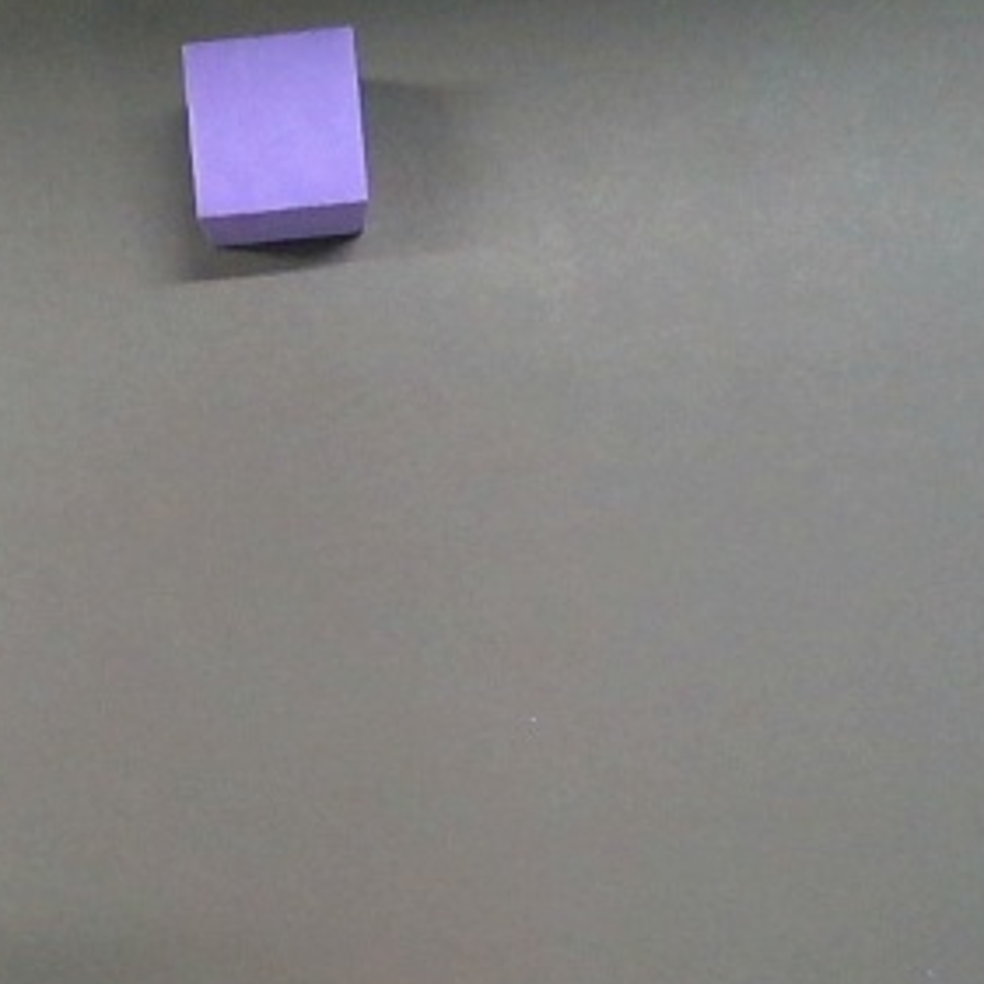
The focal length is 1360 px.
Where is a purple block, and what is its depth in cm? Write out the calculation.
Location: (274, 124)
Edge pixels: (190, 145), (361, 130)
Size in pixels = sqrt((361 - 190)**2 + (145 - 130)**2) = 172 px
True size ~ 6.2 cm
Depth = focal length * true size / size in pixels = 1360 * 6.2 / 172 = 49.0 cm
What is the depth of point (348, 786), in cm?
57.3
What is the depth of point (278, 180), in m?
0.490
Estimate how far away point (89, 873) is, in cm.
58.1
